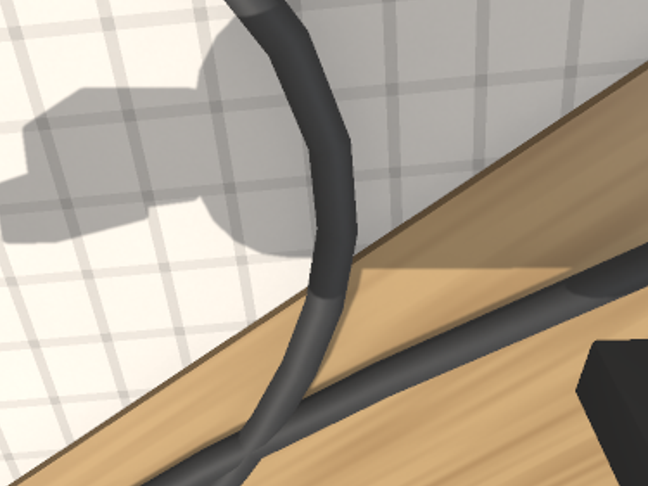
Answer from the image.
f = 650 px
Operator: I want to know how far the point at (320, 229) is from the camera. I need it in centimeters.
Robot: Roughly 10.1 cm from the viewpoint.
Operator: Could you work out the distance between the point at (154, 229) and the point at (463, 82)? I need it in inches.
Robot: About 2.2 in.
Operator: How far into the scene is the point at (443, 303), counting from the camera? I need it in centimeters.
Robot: Roughly 11.4 cm.
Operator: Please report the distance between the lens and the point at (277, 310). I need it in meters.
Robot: 0.115 m from the camera.
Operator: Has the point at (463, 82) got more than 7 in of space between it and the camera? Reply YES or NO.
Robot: NO
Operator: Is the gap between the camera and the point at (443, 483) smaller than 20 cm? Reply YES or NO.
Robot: YES
